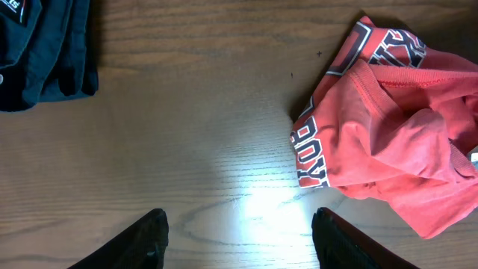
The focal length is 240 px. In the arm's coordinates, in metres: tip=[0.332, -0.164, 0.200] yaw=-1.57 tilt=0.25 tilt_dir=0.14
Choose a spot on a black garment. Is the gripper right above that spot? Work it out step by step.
Black garment: pixel (47, 66)
Where the gripper would land: (246, 127)
Offset right in the image: about -0.195 m
Offset up in the image: about 0.067 m
Image right, in the arm's axes = (cos(yaw), sin(yaw)) = (cos(-1.57), sin(-1.57)) = (0.001, -1.000)
Image up, in the arm's axes = (-sin(yaw), cos(yaw)) = (1.000, 0.001)
Move = offset right * image right + offset up * image up = -0.195 * (0.001, -1.000) + 0.067 * (1.000, 0.001) = (0.067, 0.195) m
Target = tip + move = (0.332, -0.164) + (0.067, 0.195) = (0.399, 0.031) m
Distance to move = sqrt(0.067^2 + 0.195^2) = 0.206 m
Lined up (within 0.02 m)? 0.206 >= 0.02, so no
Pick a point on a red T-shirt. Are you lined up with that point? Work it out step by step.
Red T-shirt: pixel (384, 135)
Where the gripper would land: (246, 127)
Offset right in the image: about 0.123 m
Offset up in the image: about 0.010 m, ignoring height (the point only appears below the landing spot because of the viewpoint)
Image right, in the arm's axes = (cos(yaw), sin(yaw)) = (cos(-1.57), sin(-1.57)) = (0.001, -1.000)
Image up, in the arm's axes = (-sin(yaw), cos(yaw)) = (1.000, 0.001)
Move = offset right * image right + offset up * image up = 0.123 * (0.001, -1.000) + 0.010 * (1.000, 0.001) = (0.010, -0.123) m
Target = tip + move = (0.332, -0.164) + (0.010, -0.123) = (0.342, -0.287) m
Distance to move = sqrt(0.010^2 + (-0.123)^2) = 0.123 m
Lined up (within 0.02 m)? 0.123 >= 0.02, so no
